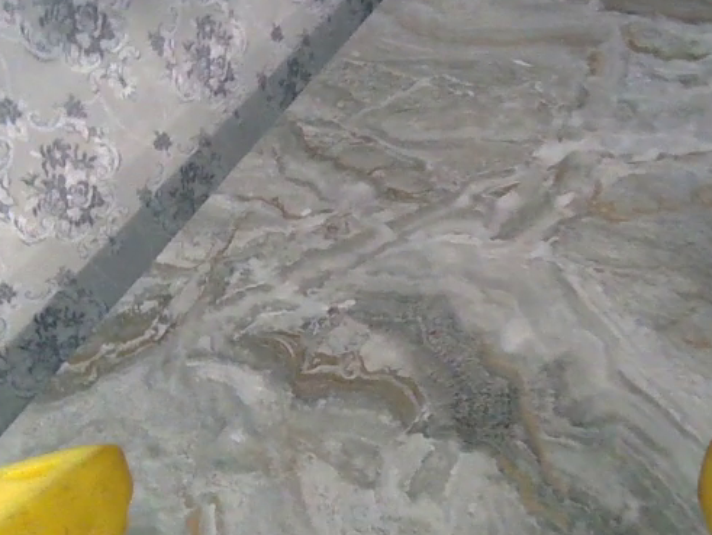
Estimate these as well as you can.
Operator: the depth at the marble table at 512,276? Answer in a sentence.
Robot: It's about 9.3 inches away.
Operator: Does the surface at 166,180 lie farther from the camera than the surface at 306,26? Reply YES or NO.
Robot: NO
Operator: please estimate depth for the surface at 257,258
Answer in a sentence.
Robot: The surface at 257,258 sits about 11.0 inches away.
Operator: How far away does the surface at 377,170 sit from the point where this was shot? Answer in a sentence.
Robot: That's 11.7 inches.
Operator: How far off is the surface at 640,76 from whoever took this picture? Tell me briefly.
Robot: Looks like 11.7 inches.
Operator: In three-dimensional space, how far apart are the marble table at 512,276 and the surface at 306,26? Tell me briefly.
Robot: Estimated: 10.8 inches.
